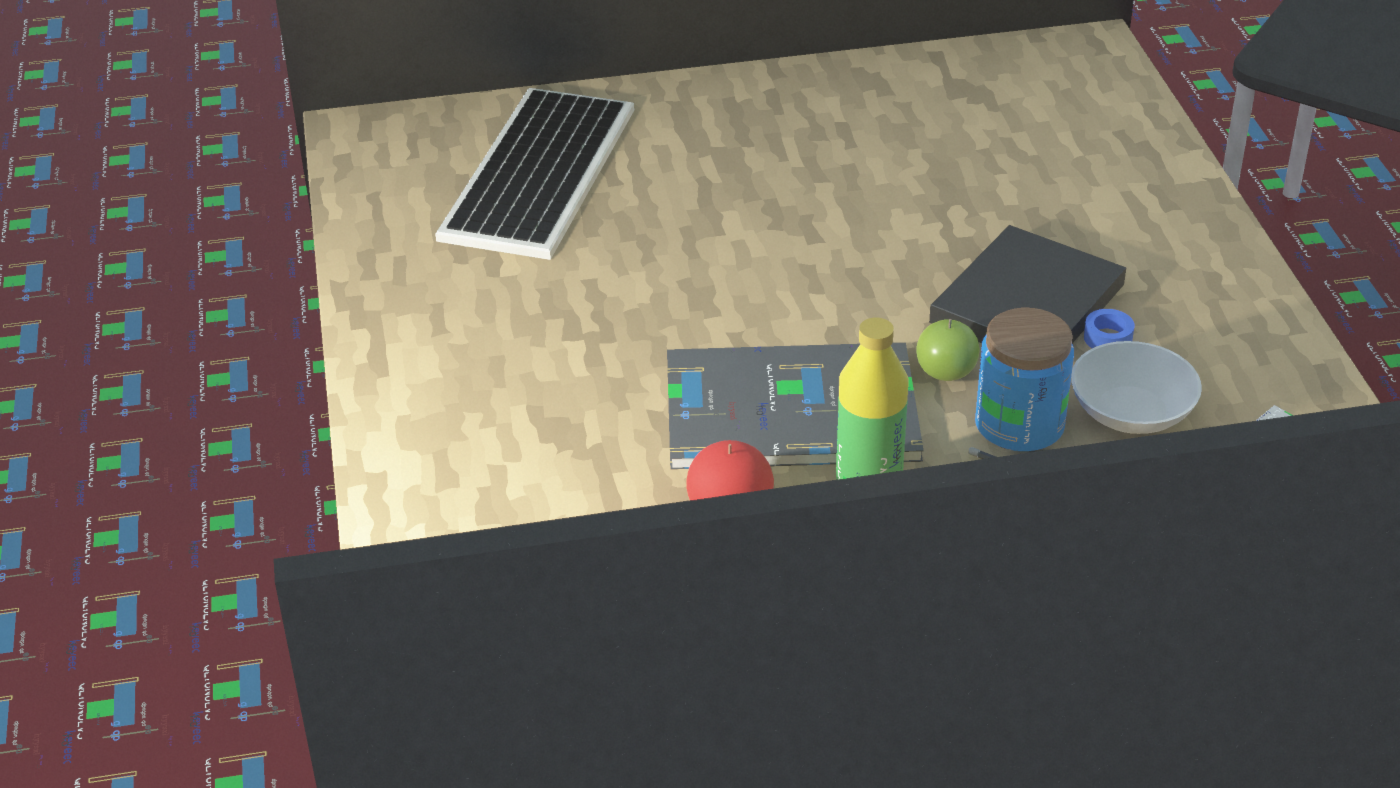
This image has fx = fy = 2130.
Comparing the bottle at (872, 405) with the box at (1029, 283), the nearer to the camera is the bottle.
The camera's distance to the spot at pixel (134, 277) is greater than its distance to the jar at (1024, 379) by 5.4 feet.
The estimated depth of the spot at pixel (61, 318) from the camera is 11.5 feet.
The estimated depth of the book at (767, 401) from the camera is 6.8 feet.
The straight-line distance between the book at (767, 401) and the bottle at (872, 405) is 0.7 feet.
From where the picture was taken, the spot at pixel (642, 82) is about 8.3 feet away.
